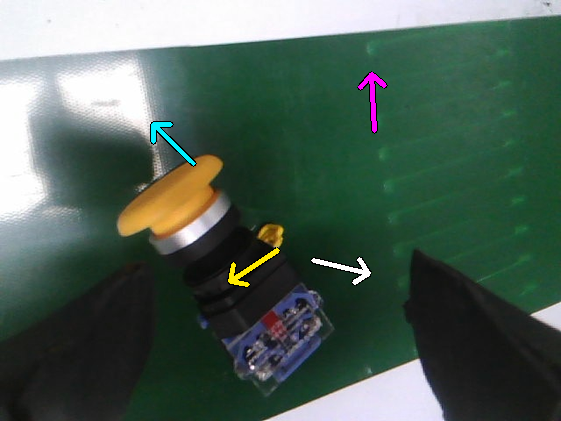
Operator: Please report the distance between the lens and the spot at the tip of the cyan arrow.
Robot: approximately 17.0 centimeters
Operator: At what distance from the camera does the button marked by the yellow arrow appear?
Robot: approximately 13.2 centimeters
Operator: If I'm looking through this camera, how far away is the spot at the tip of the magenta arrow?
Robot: approximately 20.1 centimeters
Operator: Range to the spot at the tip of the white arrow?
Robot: approximately 20.8 centimeters
